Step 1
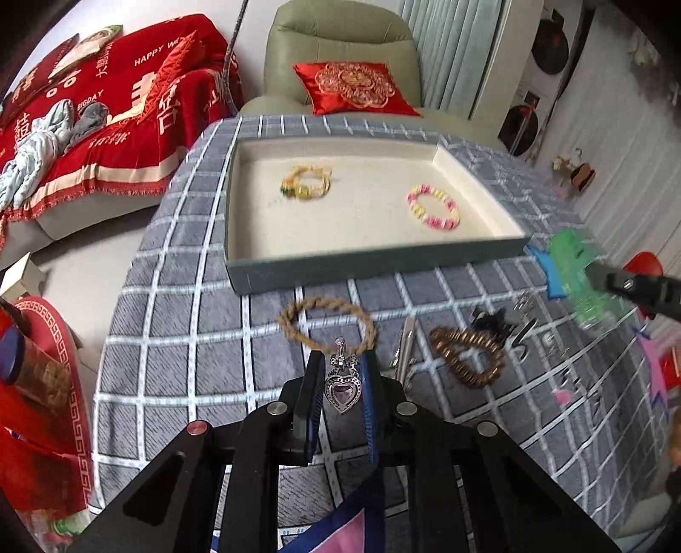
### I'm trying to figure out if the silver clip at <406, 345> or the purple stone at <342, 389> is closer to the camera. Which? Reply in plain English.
The purple stone is in front.

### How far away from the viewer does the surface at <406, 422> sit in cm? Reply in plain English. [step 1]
Its depth is about 7.2 centimetres.

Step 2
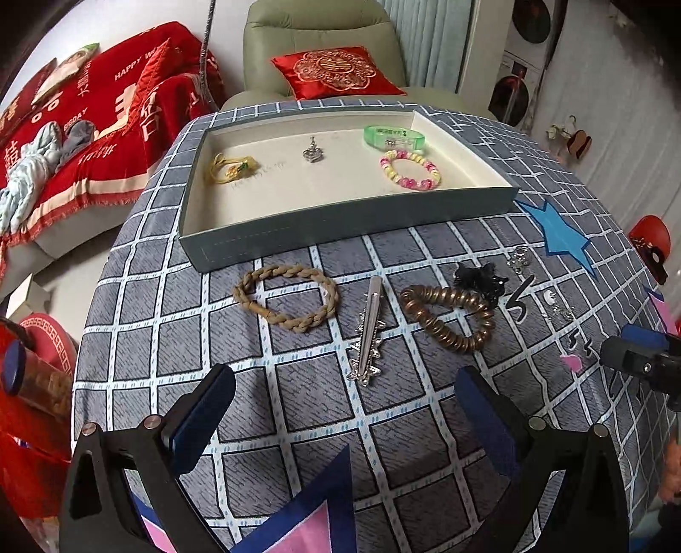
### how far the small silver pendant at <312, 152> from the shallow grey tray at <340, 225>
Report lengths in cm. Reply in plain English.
That's roughly 12.6 centimetres.

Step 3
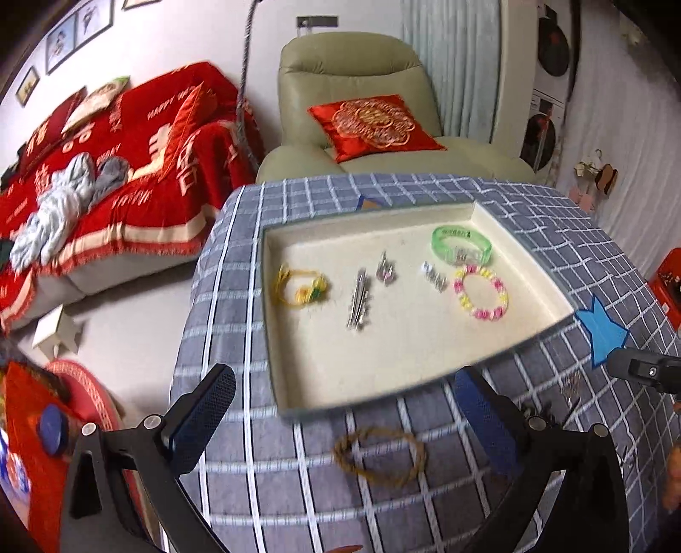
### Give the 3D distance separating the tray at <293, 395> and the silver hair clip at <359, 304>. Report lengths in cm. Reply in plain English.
Looks like 9.7 centimetres.

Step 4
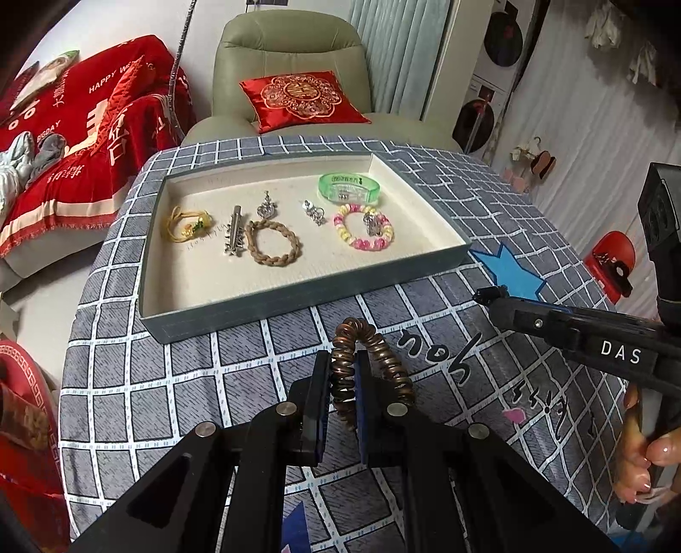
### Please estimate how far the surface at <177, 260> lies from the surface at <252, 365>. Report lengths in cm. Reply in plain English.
approx 12.6 centimetres

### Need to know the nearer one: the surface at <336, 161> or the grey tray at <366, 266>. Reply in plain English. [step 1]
The grey tray at <366, 266> is in front.

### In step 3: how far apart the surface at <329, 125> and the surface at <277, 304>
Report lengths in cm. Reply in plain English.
88.3 centimetres

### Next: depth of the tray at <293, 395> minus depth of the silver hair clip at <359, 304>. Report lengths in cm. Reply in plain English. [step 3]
Something like -5.0 centimetres.

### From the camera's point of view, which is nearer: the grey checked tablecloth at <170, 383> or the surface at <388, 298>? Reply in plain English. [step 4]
Pretty sure it's the grey checked tablecloth at <170, 383>.

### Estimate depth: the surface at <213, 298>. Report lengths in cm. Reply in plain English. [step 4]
The depth is 18.8 centimetres.

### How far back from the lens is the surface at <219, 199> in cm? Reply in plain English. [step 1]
24.2 centimetres or so.

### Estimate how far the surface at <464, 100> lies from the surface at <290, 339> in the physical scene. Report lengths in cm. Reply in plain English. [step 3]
Estimated: 134.7 centimetres.

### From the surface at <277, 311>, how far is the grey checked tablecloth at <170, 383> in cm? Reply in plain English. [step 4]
~9.6 centimetres

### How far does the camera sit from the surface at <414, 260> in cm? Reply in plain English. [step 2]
Roughly 18.0 centimetres from the viewpoint.

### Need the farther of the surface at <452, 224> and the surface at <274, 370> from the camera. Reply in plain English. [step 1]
It's the surface at <452, 224>.

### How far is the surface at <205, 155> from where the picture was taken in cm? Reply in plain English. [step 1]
Approximately 28.8 centimetres.

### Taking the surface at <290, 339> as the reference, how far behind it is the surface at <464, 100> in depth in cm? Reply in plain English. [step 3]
About 70.2 centimetres.

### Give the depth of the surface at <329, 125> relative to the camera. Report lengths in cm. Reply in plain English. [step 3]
85.1 centimetres, roughly.

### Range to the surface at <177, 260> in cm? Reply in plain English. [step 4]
Maybe 20.4 centimetres.

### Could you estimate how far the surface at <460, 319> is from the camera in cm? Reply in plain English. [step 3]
22.5 centimetres.

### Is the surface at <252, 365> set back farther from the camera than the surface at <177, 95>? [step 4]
no

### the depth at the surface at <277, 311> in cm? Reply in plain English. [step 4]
The surface at <277, 311> sits about 18.6 centimetres away.

